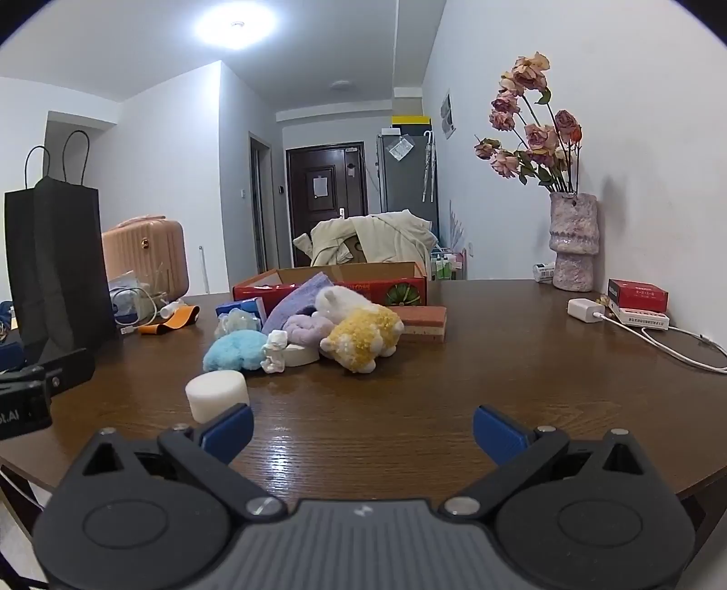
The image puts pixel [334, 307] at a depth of 41.0 cm.
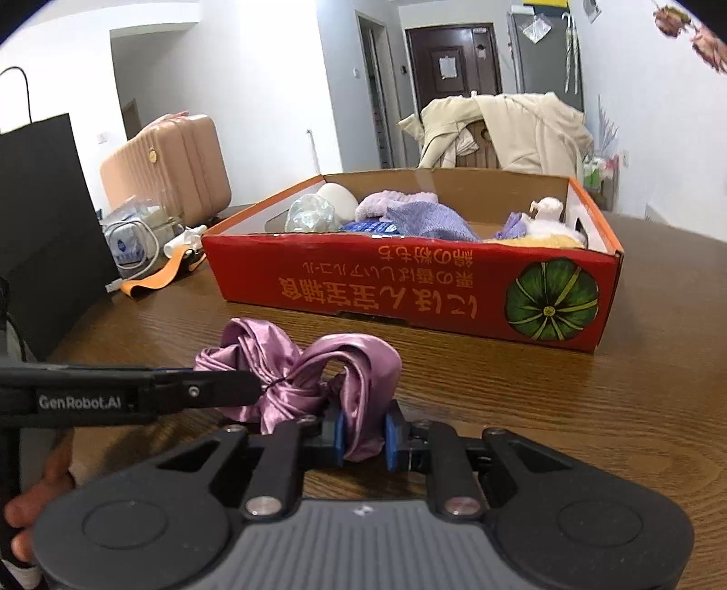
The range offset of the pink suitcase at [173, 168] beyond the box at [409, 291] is 27.6 cm.
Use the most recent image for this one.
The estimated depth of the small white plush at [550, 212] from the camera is 31.1 cm.
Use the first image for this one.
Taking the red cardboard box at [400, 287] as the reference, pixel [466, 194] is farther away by 148.9 cm.
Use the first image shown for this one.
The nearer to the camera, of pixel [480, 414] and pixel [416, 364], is pixel [480, 414].
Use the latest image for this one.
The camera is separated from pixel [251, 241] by 24.8 cm.
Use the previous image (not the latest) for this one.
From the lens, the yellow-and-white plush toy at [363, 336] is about 35.2 cm away.
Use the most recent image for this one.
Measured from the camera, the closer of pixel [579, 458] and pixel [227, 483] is pixel [227, 483].
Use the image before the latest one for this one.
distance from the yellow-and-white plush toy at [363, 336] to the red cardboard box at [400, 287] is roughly 19.8 cm
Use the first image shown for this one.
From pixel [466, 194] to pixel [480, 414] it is 218.3 cm.
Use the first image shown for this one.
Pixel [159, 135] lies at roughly 247.6 cm from the camera.
